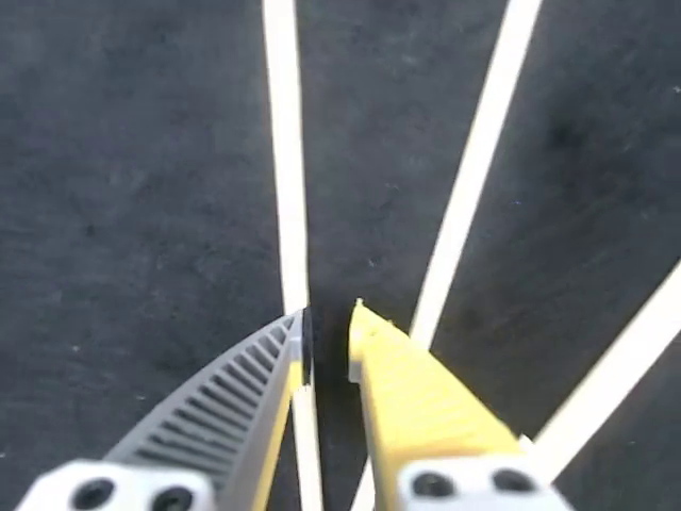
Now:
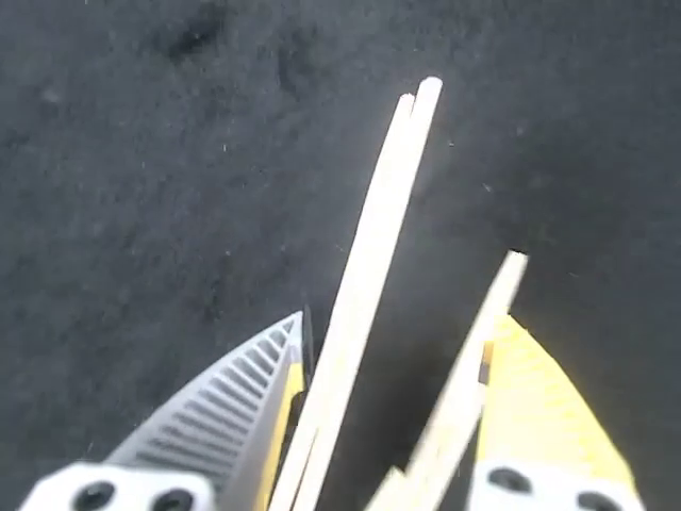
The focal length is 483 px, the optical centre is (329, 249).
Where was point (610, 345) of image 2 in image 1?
out of view
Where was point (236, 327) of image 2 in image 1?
[394, 278]
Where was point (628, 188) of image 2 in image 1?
out of view
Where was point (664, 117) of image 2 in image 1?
out of view
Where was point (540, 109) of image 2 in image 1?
out of view
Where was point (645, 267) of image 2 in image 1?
out of view
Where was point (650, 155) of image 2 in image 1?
out of view
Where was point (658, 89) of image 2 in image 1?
out of view
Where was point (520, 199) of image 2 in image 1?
out of view
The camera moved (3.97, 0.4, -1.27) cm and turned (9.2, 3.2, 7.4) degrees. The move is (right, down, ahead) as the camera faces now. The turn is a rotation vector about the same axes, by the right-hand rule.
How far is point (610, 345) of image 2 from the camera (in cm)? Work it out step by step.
Same point in image 1: out of view, so can't triangulate
Depth ~ 16.1 cm
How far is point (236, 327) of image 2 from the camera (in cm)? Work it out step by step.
Same point in image 1: (394, 278)
Lens distortion: small
Corrected for the turn = (394, 278) rotated by (-9.2, -3.2, -7.4) degrees = (376, 350)
Disparity in x = 376 - 236 = 140 px
Pixels from centre = 376 - 329 = 47 px
Depth = (focal length * move right - pixels from centre * move ahead) / disparity = (483 * 3.97 - 47 * (-1.27)) / 140 = (1917.51 - (-59.69)) / 140 = 1977.2 / 140 = 14.1 cm
